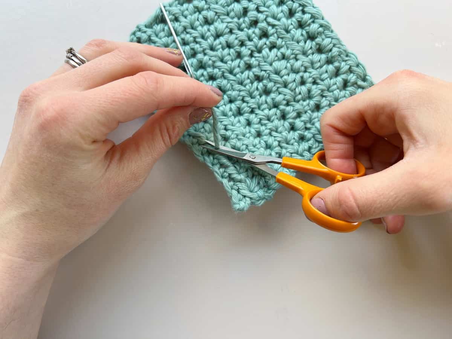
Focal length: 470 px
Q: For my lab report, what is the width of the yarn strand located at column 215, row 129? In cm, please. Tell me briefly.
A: The yarn strand located at column 215, row 129: about 0.4cm.
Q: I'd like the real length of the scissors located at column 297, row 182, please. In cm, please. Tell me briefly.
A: Approximately 11.2cm.
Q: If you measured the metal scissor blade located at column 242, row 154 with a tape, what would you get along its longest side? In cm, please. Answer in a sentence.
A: I make the metal scissor blade located at column 242, row 154 about 5.4cm.
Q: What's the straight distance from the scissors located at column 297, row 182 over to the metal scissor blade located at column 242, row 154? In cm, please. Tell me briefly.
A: approx 4.2cm
